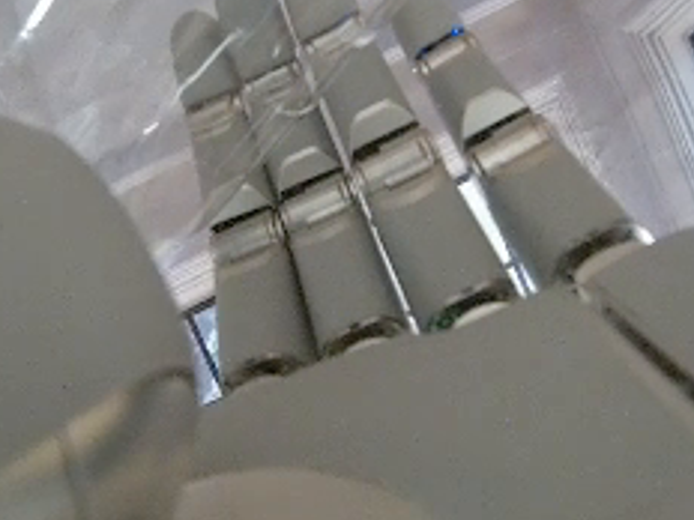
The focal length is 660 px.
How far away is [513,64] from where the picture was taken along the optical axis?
471mm

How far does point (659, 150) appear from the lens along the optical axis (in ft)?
1.62

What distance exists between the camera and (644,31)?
47.8 centimetres

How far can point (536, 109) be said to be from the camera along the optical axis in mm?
477

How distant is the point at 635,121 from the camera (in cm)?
48.7
